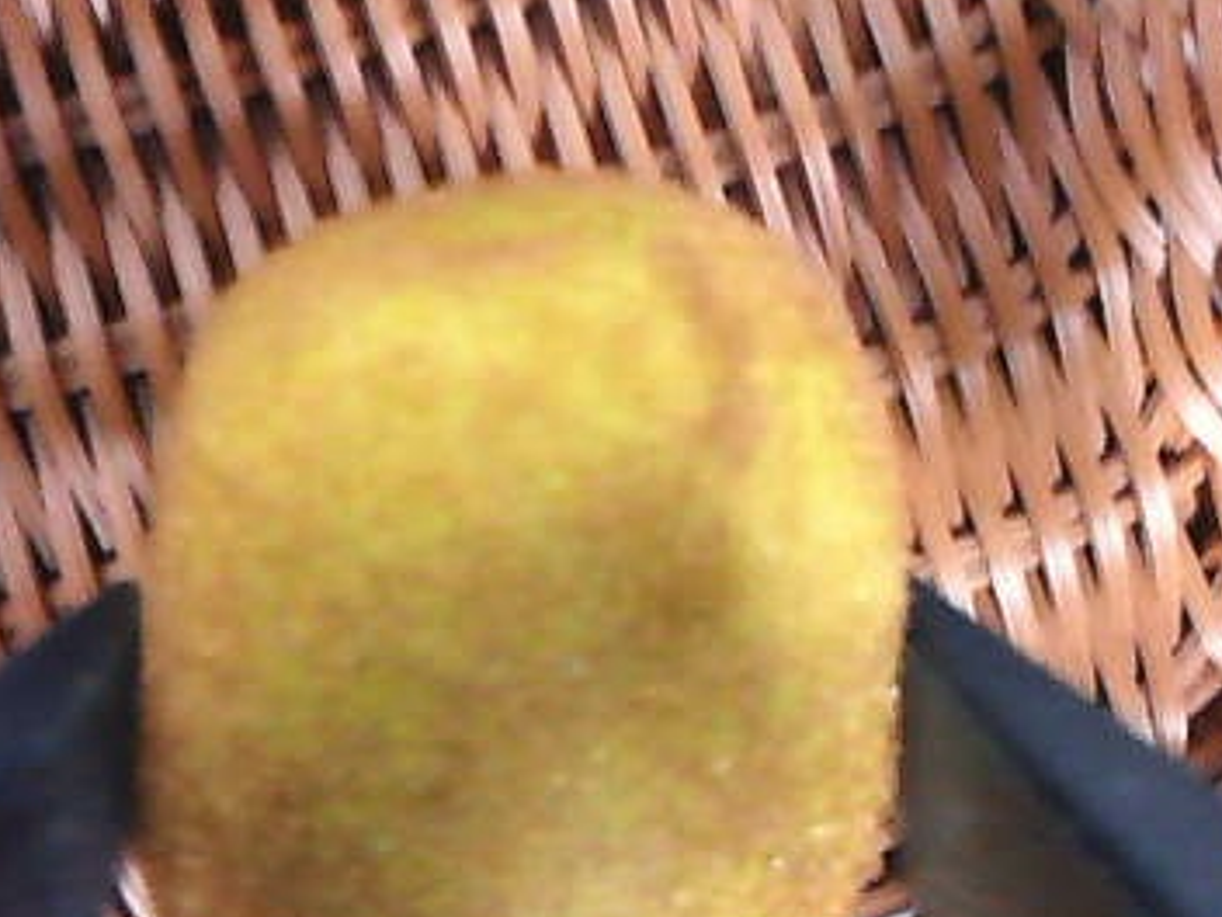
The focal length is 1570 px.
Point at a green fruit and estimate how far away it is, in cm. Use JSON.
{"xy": [525, 595], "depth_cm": 9.3}
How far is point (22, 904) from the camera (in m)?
0.096
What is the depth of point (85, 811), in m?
0.105
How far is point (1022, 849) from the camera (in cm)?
9.2
